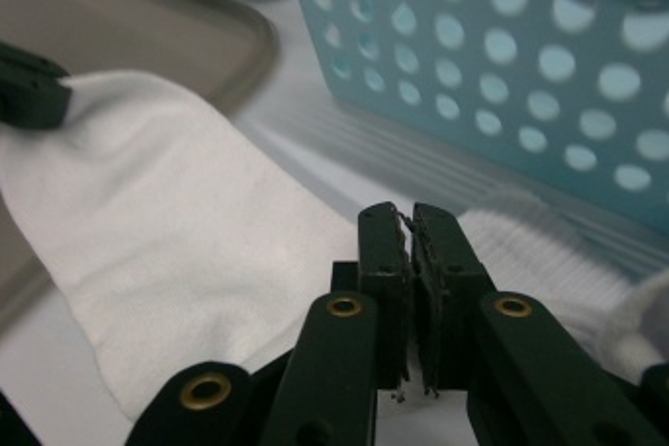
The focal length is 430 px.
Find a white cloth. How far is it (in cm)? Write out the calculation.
Pixel: (188, 245)
Edge pixels: (57, 283), (272, 162)
Apparent span = √((272 - 57)² + (283 - 162)²) = 247 px
Actual span ≈ 8.2 cm
Distance from the camera = focal length × actual span / apparent span = 430 × 8.2 / 247 = 14.3 cm
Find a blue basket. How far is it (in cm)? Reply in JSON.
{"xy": [597, 79], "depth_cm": 10.3}
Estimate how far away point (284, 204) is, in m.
0.143
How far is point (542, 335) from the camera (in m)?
0.064
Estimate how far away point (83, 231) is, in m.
0.153
